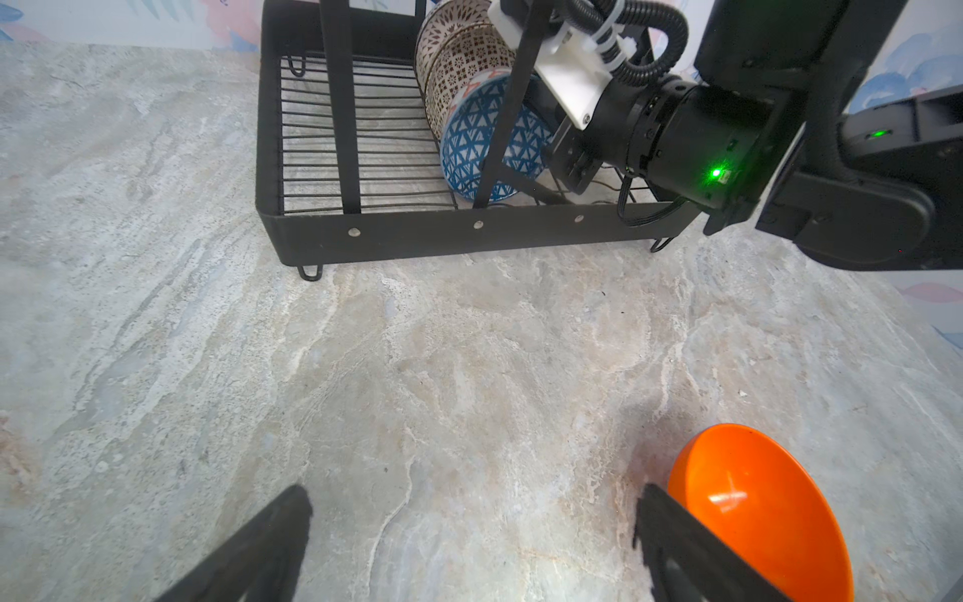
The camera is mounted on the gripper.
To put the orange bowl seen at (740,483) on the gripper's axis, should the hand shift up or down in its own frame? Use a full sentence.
In the gripper's frame, the vertical direction toward the orange bowl seen at (740,483) is down.

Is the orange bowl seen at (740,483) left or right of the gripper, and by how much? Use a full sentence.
The horizontal offset in the image from the tool tip to the orange bowl is 19.8 centimetres right.

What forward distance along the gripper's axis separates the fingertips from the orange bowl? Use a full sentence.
Ignoring sideways offset, the orange bowl is ahead of the fingertips along the gripper's pointing direction by 10.4 centimetres.

